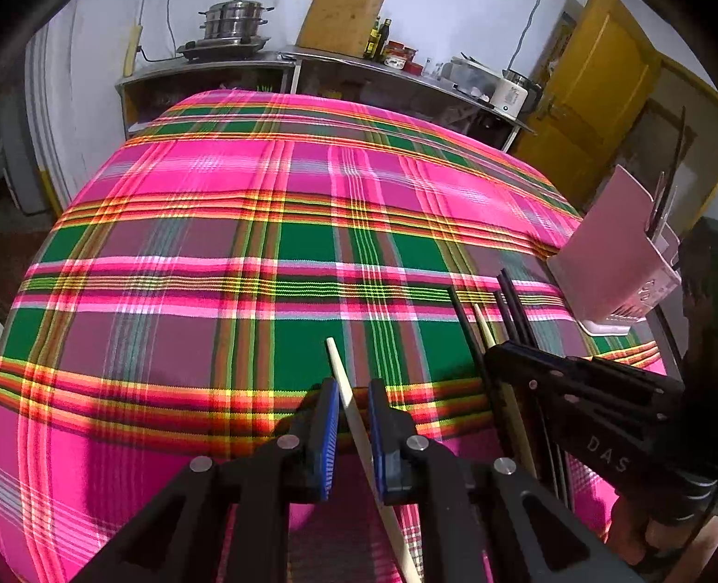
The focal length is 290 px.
Operator: How far from the camera would you say the surface at column 556, row 471 is? (in cm)
Robot: 11.6 cm.
Operator: How far from the camera would you say the surface at column 594, row 343 is? (in cm)
Robot: 20.2 cm.
Operator: How far from the camera would you say the surface at column 340, row 328 is? (in cm)
Robot: 14.5 cm.
Operator: How far from the camera would you say the surface at column 258, row 221 is? (in cm)
Robot: 17.7 cm.
Operator: How far from the camera would you say the surface at column 416, row 168 is? (in cm)
Robot: 28.5 cm.
Operator: How far from the camera would you say the surface at column 593, row 350 is? (in cm)
Robot: 19.4 cm.
Operator: I need the actual distance from the surface at column 416, row 168 to the surface at column 418, row 216, not the on-screen one. (in cm)
Robot: 9.3 cm.
Operator: Depth reading at the surface at column 418, row 216? (in cm)
Robot: 22.7 cm.
